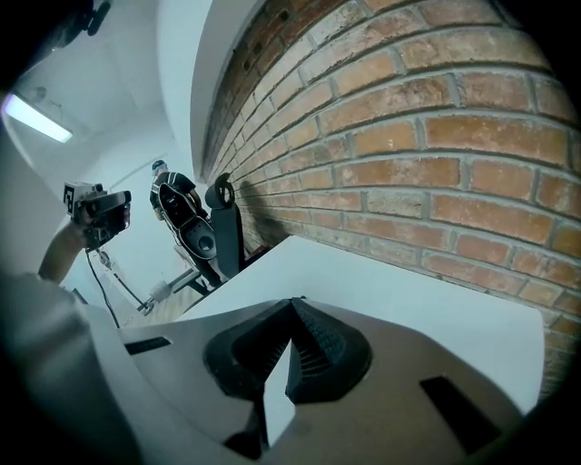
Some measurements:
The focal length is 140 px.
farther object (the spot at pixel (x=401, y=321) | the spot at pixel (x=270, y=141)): spot at pixel (x=270, y=141)
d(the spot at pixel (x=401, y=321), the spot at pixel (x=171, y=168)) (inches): 116.4
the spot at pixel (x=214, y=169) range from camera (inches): 43.4
